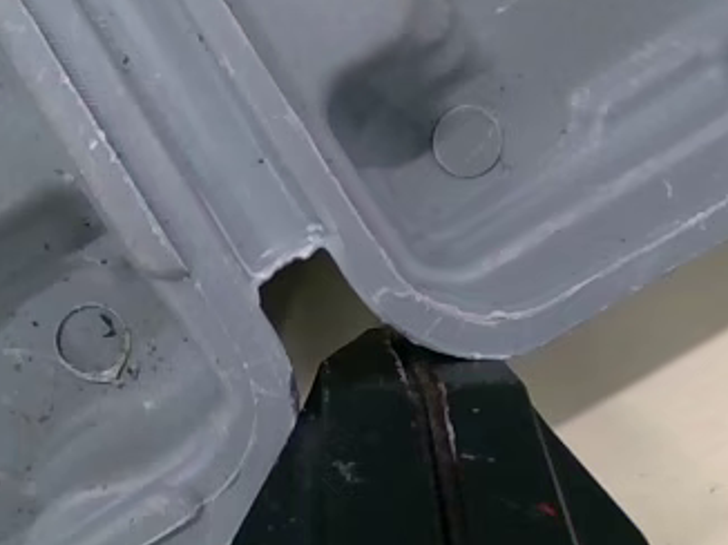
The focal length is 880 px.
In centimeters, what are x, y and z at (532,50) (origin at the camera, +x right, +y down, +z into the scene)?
(1.9, -2.5, 10.0)

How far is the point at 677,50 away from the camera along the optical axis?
0.098 m

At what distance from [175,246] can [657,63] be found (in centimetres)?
5.6

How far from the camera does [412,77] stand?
0.312 ft

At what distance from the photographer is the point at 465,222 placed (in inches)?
3.85

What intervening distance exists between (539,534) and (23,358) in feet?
0.215

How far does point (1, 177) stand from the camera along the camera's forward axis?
93 millimetres

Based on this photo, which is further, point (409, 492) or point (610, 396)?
point (610, 396)

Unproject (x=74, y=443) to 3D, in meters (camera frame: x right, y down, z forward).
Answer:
(-0.034, 0.020, 0.100)

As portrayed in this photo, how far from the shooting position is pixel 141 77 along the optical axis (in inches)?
3.31

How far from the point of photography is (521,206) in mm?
98

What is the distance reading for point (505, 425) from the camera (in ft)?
0.246

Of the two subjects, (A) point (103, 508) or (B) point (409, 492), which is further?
(A) point (103, 508)

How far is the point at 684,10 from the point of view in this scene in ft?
0.325

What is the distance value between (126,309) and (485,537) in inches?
2.02

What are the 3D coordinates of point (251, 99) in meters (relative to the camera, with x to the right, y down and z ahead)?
(-0.011, -0.017, 0.084)

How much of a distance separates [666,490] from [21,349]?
7.7cm

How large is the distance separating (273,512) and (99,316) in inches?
1.62

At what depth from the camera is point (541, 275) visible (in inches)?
3.56

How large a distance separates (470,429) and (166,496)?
3.4cm
